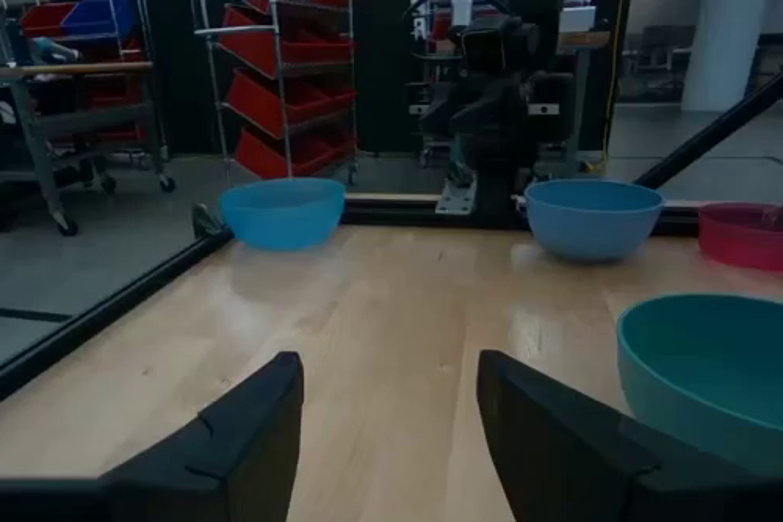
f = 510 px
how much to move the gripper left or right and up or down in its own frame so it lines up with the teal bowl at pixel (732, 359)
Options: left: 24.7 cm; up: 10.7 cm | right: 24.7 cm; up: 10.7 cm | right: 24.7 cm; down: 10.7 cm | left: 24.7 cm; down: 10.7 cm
right: 24.7 cm; down: 10.7 cm
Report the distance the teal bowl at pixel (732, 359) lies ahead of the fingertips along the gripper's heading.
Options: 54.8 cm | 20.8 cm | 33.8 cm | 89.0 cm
20.8 cm
